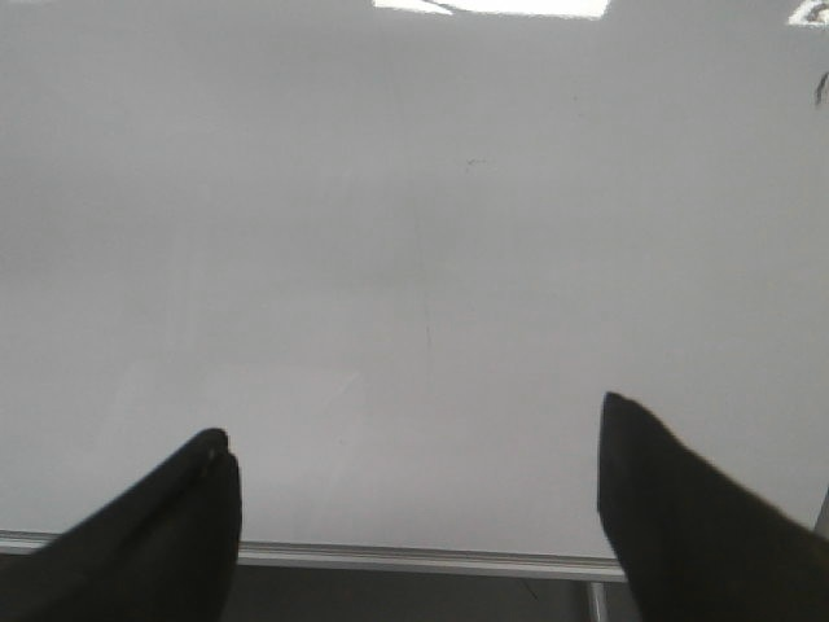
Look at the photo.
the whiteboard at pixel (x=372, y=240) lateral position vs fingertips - 2.4 centimetres left
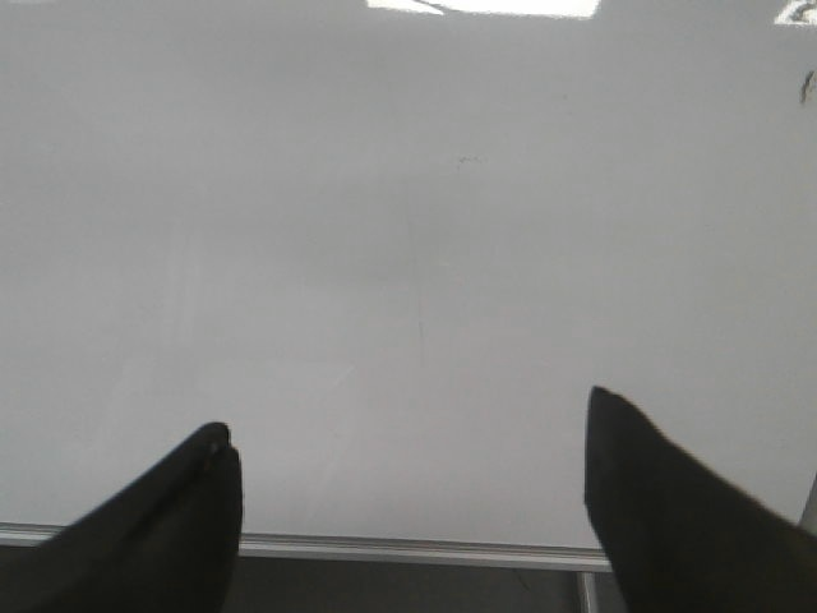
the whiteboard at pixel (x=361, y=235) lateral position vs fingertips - 2.7 centimetres left
